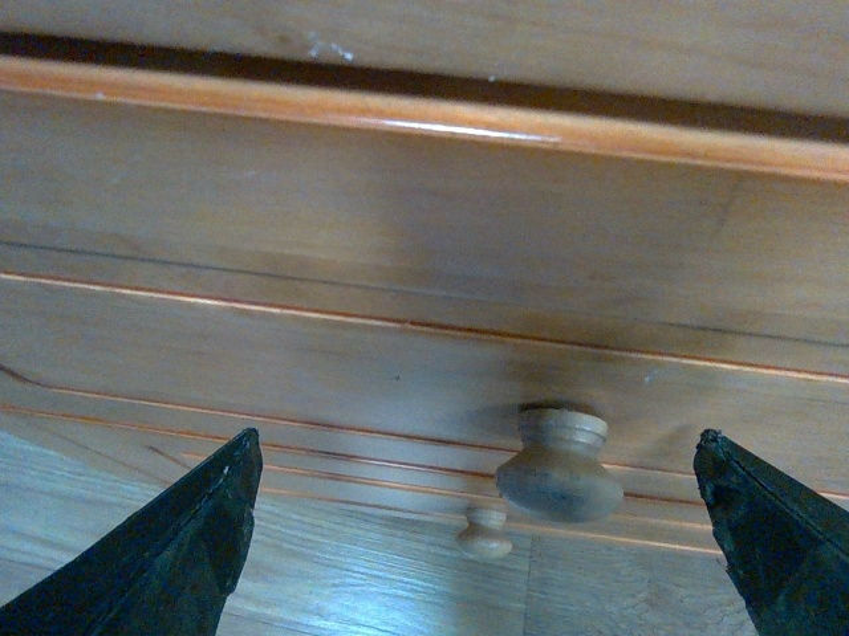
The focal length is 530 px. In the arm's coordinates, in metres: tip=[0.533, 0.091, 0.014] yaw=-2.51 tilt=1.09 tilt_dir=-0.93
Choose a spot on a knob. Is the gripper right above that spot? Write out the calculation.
Knob: pixel (560, 464)
Where the gripper would land: (443, 602)
Error right in the image: about 0.017 m
Error up in the image: about -0.004 m
Image right, in the arm's axes = (cos(yaw), sin(yaw)) = (cos(-2.51), sin(-2.51)) = (-0.807, -0.590)
Image up, in the arm's axes = (-sin(yaw), cos(yaw)) = (0.590, -0.807)
Move = error right * image right + error up * image up = 0.017 * (-0.807, -0.590) + (-0.004) * (0.590, -0.807) = (-0.016, -0.007) m
Target = tip + move = (0.533, 0.091) + (-0.016, -0.007) = (0.517, 0.084) m
Length of the move = sqrt((-0.016)^2 + (-0.007)^2) = 0.017 m
Lined up (within 0.02 m)? 0.017 < 0.02, so yes
